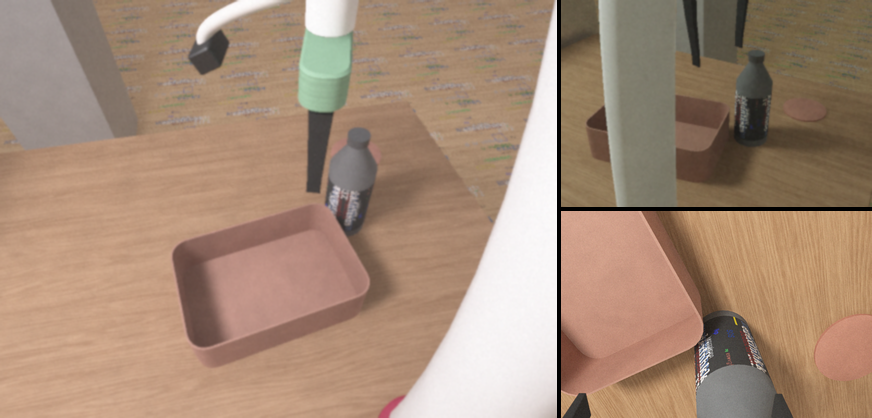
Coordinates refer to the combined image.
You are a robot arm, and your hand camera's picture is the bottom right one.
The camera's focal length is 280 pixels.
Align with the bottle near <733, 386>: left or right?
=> right
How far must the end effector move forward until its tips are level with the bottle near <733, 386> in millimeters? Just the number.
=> 43
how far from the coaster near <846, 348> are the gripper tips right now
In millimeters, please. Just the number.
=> 273
